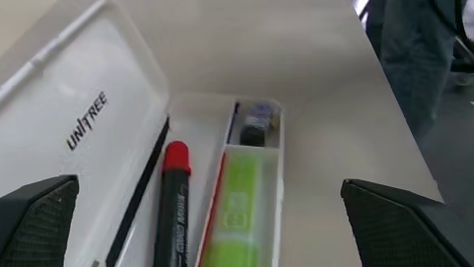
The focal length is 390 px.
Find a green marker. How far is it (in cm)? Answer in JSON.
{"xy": [230, 262], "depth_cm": 19.6}
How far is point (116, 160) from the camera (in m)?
0.240
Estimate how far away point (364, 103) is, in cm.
31.6
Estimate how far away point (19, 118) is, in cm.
17.5
